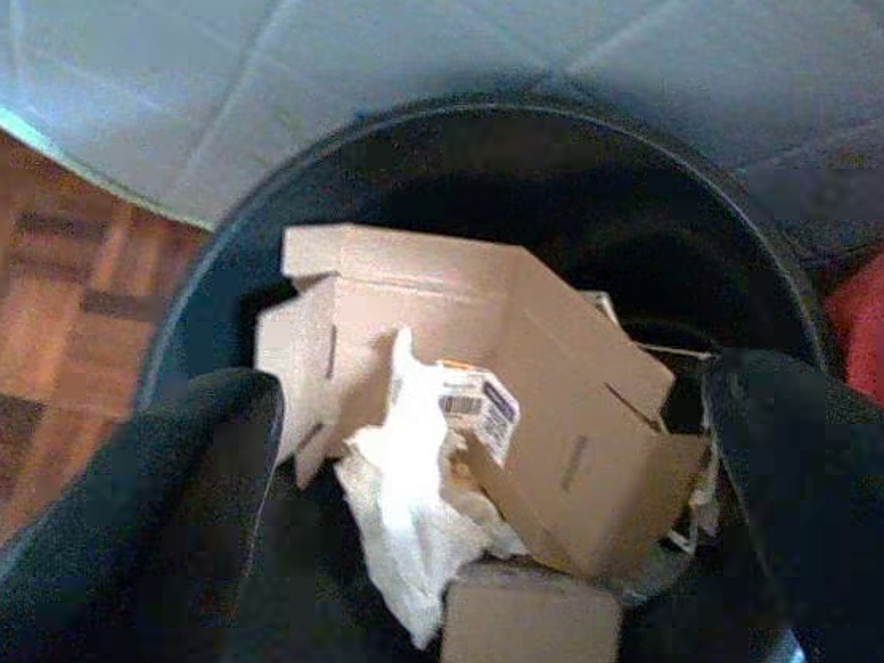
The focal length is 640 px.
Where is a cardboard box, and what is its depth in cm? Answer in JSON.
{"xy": [534, 625], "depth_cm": 29.8}
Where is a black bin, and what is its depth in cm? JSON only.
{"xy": [418, 179], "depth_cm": 32.8}
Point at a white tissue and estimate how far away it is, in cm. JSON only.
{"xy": [418, 539], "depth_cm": 33.9}
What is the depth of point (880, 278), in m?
0.21
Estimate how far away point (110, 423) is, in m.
0.67
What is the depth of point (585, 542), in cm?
31.6
